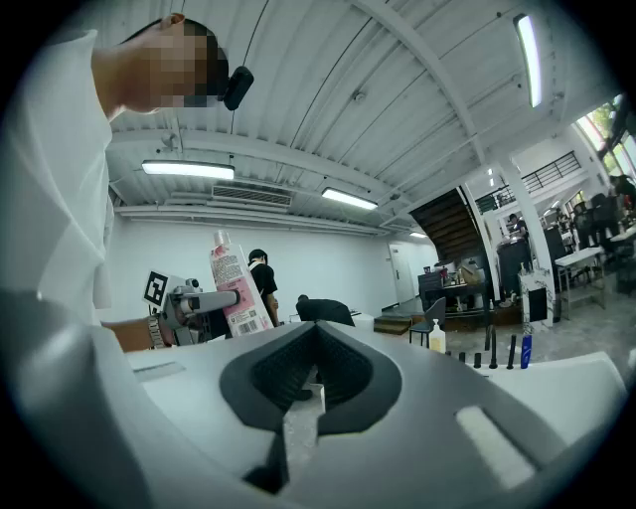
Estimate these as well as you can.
<question>Can you tell how far pixel (354,176) is from the camera, in metres?</question>
<answer>Estimated at 2.13 metres.</answer>
<question>At what distance from the camera does pixel (304,122) appear, in metres?</question>
<answer>That's 1.32 metres.</answer>
<question>Less than 2 metres between the lens and pixel (296,121)?</question>
<answer>yep</answer>
<question>Let me know how far beyond pixel (423,191) pixel (421,270) sits along the viewing direction. [metres]</question>
<answer>Pixel (421,270) is 2.64 metres farther back.</answer>
<question>Estimate the real-world distance between pixel (423,191) and pixel (354,176). [metres]</question>
<answer>Somewhere around 1.89 metres.</answer>
